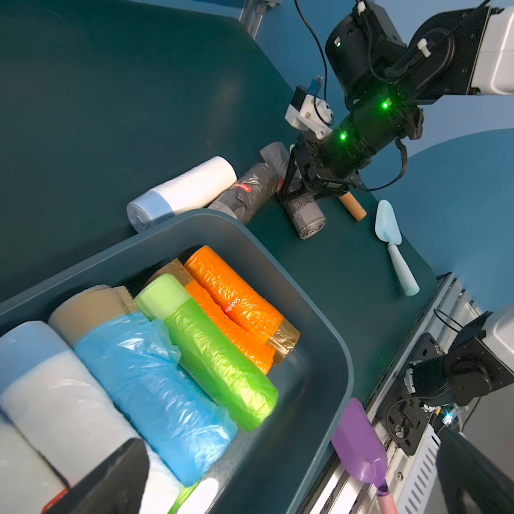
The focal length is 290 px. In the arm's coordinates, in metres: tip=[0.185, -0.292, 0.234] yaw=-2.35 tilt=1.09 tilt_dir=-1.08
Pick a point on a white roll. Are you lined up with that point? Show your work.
White roll: at (188, 191)
Where the gripper would land if lowered straight down: (191, 453)
Offset right in the picture ≈ -0.037 m
Offset up in the picture ≈ 0.253 m
Picture right, in the arm's axes = (cos(yaw), sin(yaw)) = (cos(-2.35), sin(-2.35)) = (-0.703, -0.711)
Picture up, in the arm's axes = (-sin(yaw), cos(yaw)) = (0.711, -0.703)
Move = offset right × picture right + offset up × picture up = -0.037 × (-0.703, -0.711) + 0.253 × (0.711, -0.703) = (0.206, -0.152) m
Target = tip + move = (0.185, -0.292) + (0.206, -0.152) = (0.391, -0.444) m
Length of the move = √(0.206² + (-0.152)²) = 0.256 m
Lined up (within 0.02 m)? 0.256 ≥ 0.02, so no
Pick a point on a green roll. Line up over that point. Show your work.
Green roll: at (216, 365)
Where the gripper would land if lowered straight down: (191, 453)
Offset right in the picture ≈ 0.014 m
Offset up in the picture ≈ 0.061 m
Picture right, in the arm's axes = (cos(yaw), sin(yaw)) = (cos(-2.35), sin(-2.35)) = (-0.703, -0.711)
Picture up, in the arm's axes = (-sin(yaw), cos(yaw)) = (0.711, -0.703)
Move = offset right × picture right + offset up × picture up = 0.014 × (-0.703, -0.711) + 0.061 × (0.711, -0.703) = (0.034, -0.053) m
Target = tip + move = (0.185, -0.292) + (0.034, -0.053) = (0.219, -0.345) m
Length of the move = √(0.034² + (-0.053)²) = 0.063 m
Lined up already (within 0.02 m)? 0.063 ≥ 0.02, so no
